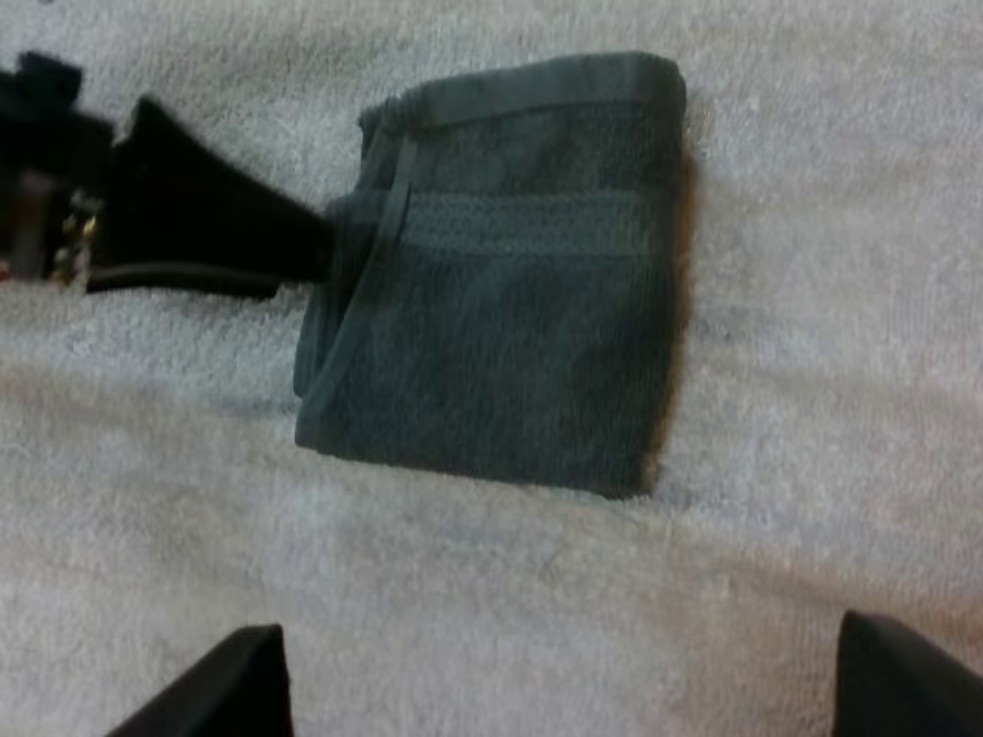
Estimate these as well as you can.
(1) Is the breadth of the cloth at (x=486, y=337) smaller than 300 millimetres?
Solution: Yes
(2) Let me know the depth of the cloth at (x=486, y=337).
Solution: 36.2 centimetres
